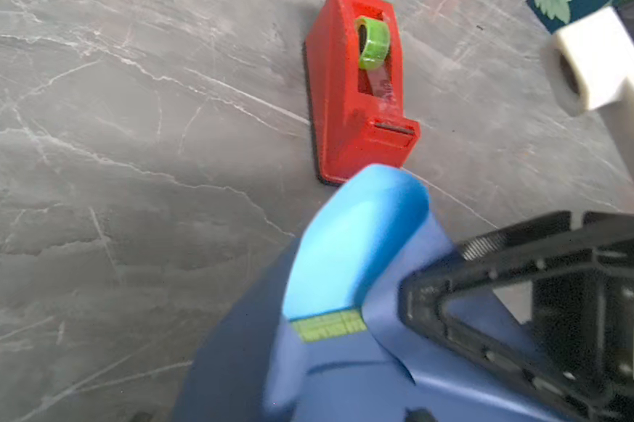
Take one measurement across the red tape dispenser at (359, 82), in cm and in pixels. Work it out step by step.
True span ≈ 7.5 cm
Edge pixels: (309, 88), (402, 78)
Apparent span = √((402 - 309)² + (88 - 78)²) = 94 px
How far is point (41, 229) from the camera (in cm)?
28.0
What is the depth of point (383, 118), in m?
0.338
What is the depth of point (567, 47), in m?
0.183
